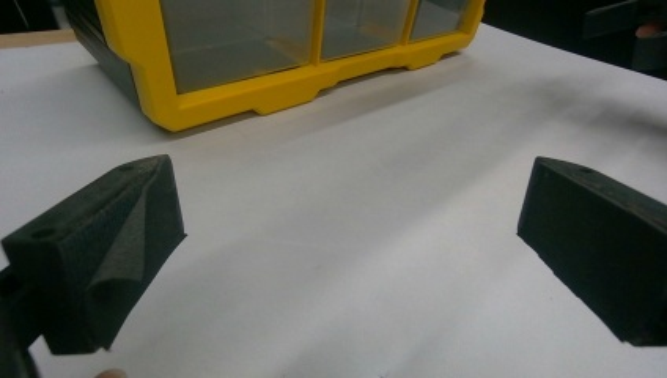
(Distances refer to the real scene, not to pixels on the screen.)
As the crow flies, point (466,118) to point (24,128) is 32.7 cm.
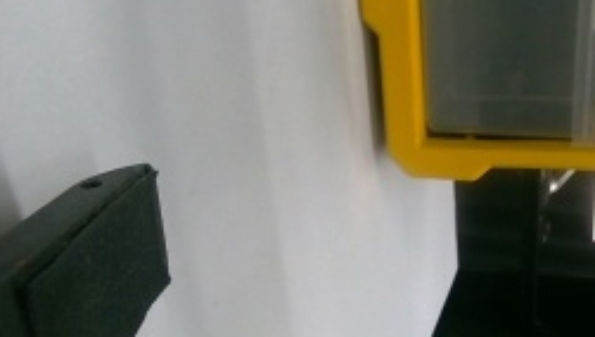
As the crow flies, point (420,245) to point (72,157) is 28.1 cm.
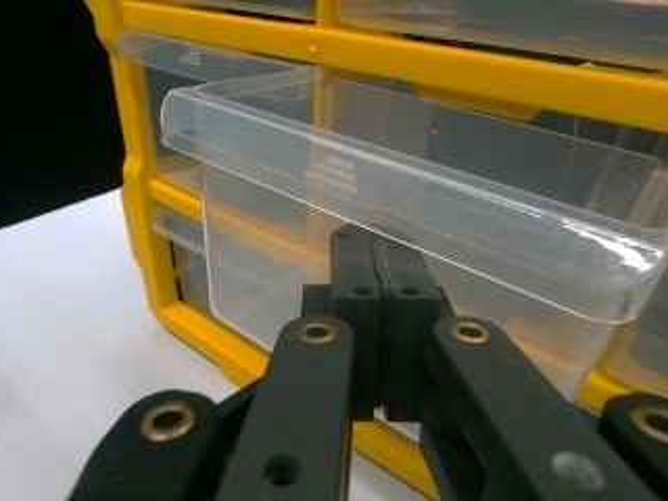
As the crow flies, point (401,176) to point (17,186) is 87.1 cm.
